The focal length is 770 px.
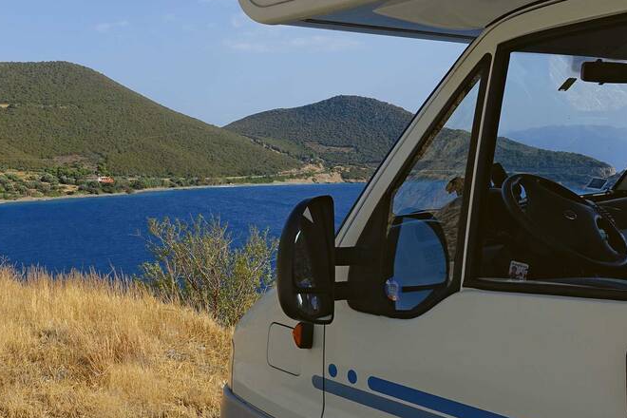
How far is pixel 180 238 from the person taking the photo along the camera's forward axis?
11.2 meters

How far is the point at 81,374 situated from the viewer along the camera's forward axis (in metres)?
6.47

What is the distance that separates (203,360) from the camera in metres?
7.31

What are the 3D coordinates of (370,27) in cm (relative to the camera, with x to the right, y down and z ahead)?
(18, -59, 248)

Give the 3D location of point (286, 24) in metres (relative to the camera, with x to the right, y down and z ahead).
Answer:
(-0.09, -0.60, 2.47)

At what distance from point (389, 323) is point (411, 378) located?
0.16 meters

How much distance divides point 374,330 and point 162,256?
9.52 metres

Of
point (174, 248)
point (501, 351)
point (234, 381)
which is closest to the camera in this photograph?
point (501, 351)

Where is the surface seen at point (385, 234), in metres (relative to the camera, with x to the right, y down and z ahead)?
(0.21, 0.07, 2.29)

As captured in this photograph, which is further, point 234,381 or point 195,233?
point 195,233

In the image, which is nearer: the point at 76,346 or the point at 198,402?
the point at 198,402

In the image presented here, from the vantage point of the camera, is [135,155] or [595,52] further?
[135,155]

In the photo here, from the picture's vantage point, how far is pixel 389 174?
2.29 m

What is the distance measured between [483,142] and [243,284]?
900 cm

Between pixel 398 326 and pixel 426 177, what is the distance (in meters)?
0.42

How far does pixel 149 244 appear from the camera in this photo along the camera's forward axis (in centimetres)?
1159

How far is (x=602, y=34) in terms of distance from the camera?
1.93 m

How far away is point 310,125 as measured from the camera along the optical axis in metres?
49.8

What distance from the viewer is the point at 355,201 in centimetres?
242

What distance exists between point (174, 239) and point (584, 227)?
9408mm

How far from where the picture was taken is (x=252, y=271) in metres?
11.0

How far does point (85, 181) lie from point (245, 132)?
2353 centimetres

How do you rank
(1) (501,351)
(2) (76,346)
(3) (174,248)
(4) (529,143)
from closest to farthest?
1. (1) (501,351)
2. (4) (529,143)
3. (2) (76,346)
4. (3) (174,248)
